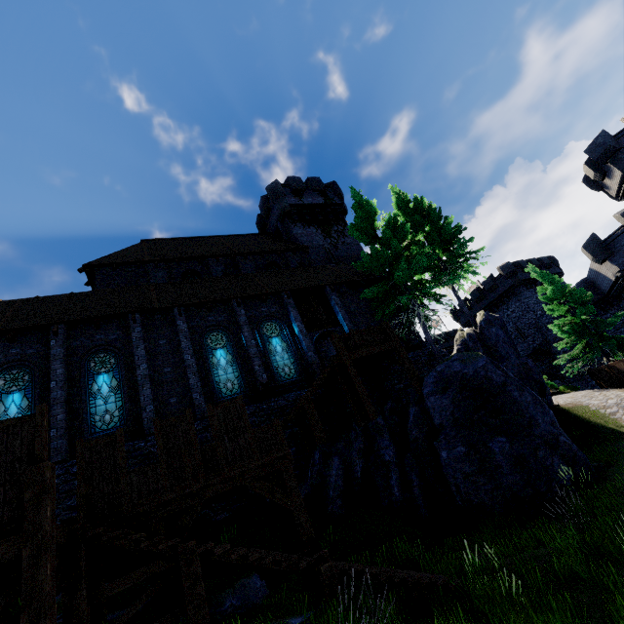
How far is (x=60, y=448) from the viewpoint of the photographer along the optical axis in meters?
11.4

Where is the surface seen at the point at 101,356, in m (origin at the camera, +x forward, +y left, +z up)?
(14.05, 9.46, -2.00)

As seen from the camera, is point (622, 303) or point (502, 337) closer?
point (502, 337)

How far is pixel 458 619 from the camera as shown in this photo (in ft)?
21.7

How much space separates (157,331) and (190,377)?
3.20 m

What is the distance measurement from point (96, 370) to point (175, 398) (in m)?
3.59

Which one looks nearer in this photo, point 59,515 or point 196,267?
point 59,515

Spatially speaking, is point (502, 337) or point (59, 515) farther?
point (502, 337)

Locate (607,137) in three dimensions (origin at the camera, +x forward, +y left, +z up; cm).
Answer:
(2358, -2236, 1315)

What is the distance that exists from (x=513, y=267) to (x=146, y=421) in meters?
42.7

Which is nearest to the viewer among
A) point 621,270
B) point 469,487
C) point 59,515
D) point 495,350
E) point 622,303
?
point 59,515

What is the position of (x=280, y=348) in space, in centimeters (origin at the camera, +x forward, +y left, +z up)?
(1692, 172, -198)

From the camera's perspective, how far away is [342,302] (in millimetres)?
20031

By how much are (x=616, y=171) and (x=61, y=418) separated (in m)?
38.3

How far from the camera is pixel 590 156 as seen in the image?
24.5 metres

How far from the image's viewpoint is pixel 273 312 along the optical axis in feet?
59.2

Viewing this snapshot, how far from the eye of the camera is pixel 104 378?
1357 centimetres

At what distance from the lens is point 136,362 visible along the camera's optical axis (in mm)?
13859

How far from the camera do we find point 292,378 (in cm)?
1612

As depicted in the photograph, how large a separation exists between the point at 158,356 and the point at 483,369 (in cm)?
1450

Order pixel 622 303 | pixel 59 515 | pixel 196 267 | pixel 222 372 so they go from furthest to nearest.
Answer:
pixel 622 303, pixel 196 267, pixel 222 372, pixel 59 515

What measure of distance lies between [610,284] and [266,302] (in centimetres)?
3132

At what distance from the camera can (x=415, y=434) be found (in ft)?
45.4
